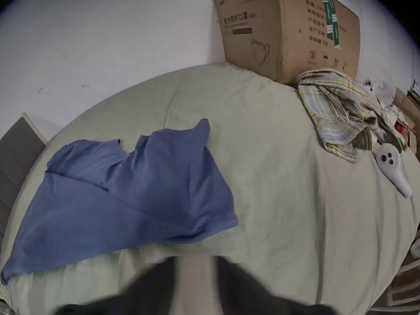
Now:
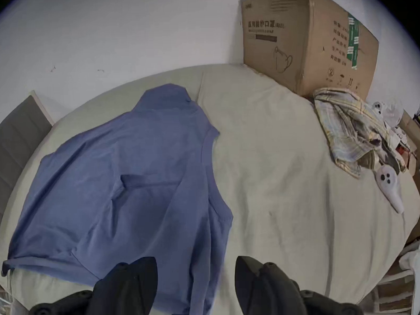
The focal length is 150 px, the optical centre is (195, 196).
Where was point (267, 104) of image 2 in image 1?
[244, 97]
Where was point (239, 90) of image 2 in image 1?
[215, 88]
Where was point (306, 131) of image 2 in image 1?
[288, 118]
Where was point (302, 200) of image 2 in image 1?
[281, 197]
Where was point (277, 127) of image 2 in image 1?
[253, 118]
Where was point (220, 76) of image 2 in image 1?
[199, 77]
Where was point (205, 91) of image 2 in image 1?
[181, 94]
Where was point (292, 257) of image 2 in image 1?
[266, 269]
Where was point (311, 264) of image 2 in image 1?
[293, 276]
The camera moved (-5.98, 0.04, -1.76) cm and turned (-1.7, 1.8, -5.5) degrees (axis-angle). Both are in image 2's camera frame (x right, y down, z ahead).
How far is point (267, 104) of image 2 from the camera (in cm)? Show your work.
Match in image 1: (244, 97)
Lens distortion: too large to triangulate
Estimated depth ≈ 34.2 cm
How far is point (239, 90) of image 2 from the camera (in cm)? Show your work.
Match in image 1: (215, 88)
Lens distortion: too large to triangulate
Estimated depth ≈ 40.1 cm
